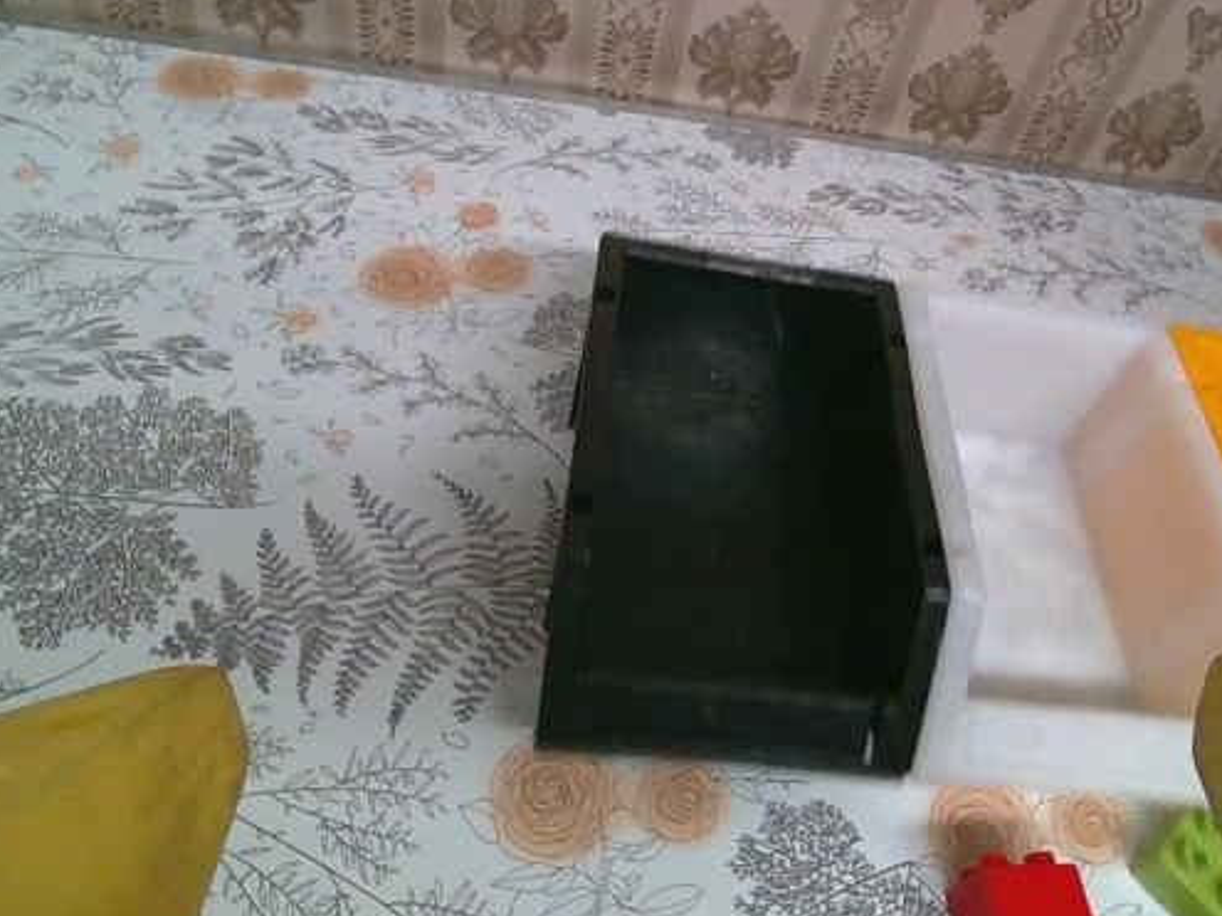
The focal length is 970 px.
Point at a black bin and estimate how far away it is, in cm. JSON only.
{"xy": [741, 499], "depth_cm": 39.0}
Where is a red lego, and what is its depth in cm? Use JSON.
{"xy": [1033, 899], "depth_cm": 28.9}
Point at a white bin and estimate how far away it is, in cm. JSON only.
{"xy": [1087, 549], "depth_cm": 41.6}
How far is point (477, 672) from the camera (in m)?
0.329
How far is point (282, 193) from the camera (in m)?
0.462
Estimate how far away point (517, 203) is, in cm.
49.1
